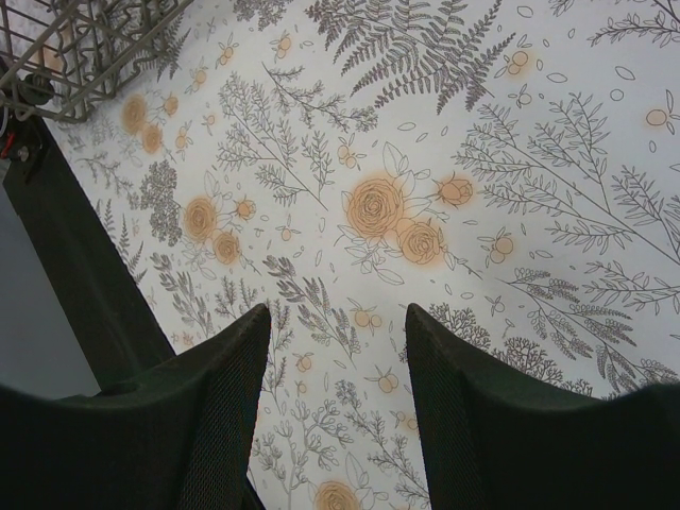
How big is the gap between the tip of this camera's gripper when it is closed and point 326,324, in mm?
162

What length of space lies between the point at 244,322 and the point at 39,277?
523mm

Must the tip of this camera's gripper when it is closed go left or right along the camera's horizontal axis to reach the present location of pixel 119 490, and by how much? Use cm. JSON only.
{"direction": "left", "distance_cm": 2.8}

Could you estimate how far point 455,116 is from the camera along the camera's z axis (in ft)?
0.85

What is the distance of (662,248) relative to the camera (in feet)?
0.69

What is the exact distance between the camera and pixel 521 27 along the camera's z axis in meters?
0.24

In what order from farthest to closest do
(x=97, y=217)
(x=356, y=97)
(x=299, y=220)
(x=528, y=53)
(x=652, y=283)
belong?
(x=97, y=217), (x=299, y=220), (x=356, y=97), (x=528, y=53), (x=652, y=283)

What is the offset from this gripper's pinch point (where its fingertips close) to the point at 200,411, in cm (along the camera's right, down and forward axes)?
(-2.4, 0.8, -7.4)

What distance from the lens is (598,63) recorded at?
0.22m

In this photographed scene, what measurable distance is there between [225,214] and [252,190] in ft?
0.11

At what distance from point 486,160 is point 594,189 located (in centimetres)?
6.1

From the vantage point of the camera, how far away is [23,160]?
52.3 cm

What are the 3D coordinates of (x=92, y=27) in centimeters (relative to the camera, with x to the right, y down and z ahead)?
(-26.9, -25.3, 44.9)

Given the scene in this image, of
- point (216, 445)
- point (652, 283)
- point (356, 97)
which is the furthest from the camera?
point (356, 97)

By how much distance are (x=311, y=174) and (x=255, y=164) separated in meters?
0.06

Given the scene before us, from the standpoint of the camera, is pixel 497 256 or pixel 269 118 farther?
pixel 269 118

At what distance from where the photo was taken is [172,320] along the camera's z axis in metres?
0.39

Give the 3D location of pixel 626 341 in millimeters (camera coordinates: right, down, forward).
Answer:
(150, 43, 217)

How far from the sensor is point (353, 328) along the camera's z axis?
297 mm

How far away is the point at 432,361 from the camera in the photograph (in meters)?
0.10

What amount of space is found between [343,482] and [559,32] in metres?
0.32

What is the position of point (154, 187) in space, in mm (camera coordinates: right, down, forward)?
(-181, -70, 405)

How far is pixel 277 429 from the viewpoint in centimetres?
33.1

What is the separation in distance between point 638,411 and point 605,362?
8.75 inches

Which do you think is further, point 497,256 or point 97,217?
point 97,217

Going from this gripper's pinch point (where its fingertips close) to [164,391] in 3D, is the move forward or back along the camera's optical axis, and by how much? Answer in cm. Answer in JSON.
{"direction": "back", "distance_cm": 7.6}

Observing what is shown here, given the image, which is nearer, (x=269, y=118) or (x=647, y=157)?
(x=647, y=157)
